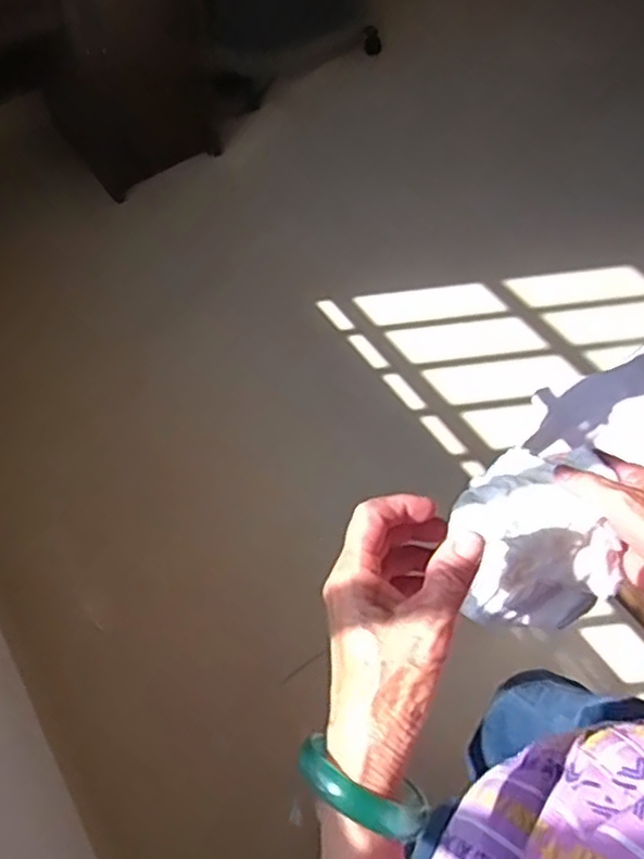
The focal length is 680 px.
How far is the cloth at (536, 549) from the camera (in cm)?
51.4
